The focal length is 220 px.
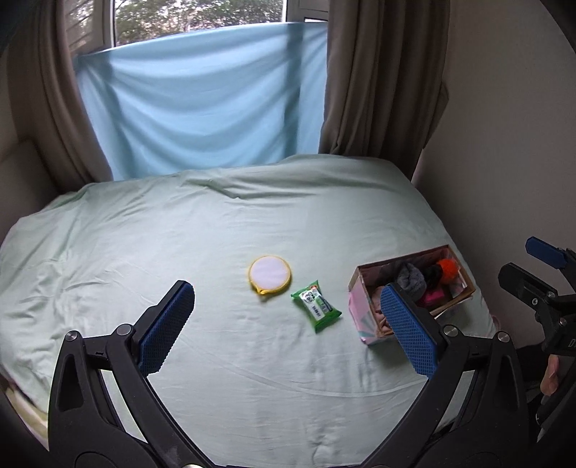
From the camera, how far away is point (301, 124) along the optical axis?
1043 millimetres

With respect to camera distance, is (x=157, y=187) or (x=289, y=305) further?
(x=157, y=187)

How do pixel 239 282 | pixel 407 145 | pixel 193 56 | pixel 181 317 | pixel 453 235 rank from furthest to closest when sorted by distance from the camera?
pixel 407 145 → pixel 453 235 → pixel 193 56 → pixel 239 282 → pixel 181 317

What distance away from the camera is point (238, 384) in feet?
1.245

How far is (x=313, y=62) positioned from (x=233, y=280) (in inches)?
37.86

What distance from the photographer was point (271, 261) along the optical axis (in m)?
0.588

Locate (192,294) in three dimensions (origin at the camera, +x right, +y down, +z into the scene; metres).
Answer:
(-0.050, 0.036, 0.105)

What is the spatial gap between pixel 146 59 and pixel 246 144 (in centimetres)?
68.7

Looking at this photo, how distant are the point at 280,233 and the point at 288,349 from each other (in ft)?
1.127

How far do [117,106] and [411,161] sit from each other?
4.958ft

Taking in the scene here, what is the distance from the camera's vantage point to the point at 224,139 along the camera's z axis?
101.8 cm

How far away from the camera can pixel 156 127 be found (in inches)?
34.57

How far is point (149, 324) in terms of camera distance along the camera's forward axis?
0.069 meters

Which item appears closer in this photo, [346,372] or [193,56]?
[346,372]

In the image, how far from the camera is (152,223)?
2.218ft

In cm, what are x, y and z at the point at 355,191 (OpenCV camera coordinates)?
(25.8, -12.9, 81.5)

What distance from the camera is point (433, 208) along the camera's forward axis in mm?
920

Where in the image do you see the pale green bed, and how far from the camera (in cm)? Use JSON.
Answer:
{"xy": [215, 223], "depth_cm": 68.9}
